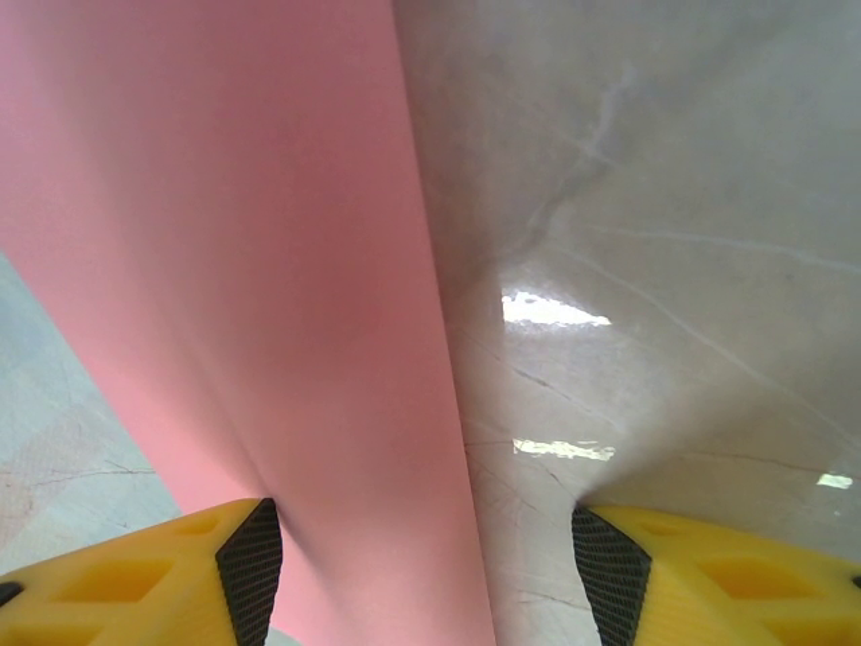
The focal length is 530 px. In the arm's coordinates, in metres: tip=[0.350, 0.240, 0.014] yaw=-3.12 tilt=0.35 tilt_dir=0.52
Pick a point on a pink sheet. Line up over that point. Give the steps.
Pink sheet: pixel (213, 218)
Spot straight below the gripper: (441, 499)
Gap right in the picture ≈ -0.033 m
Gap up in the picture ≈ 0.052 m
Picture right, in the arm's axes = (cos(yaw), sin(yaw)) = (cos(-3.12), sin(-3.12)) = (-1.000, -0.022)
Picture up, in the arm's axes = (-sin(yaw), cos(yaw)) = (0.022, -1.000)
Move = gap right * picture right + gap up * picture up = -0.033 * (-1.000, -0.022) + 0.052 * (0.022, -1.000) = (0.034, -0.051) m
New position = tip + move = (0.350, 0.240) + (0.034, -0.051) = (0.384, 0.189) m
Distance to move = sqrt(0.034^2 + (-0.051)^2) = 0.061 m
Already lined up (within 0.02 m)? 0.061 >= 0.02, so no
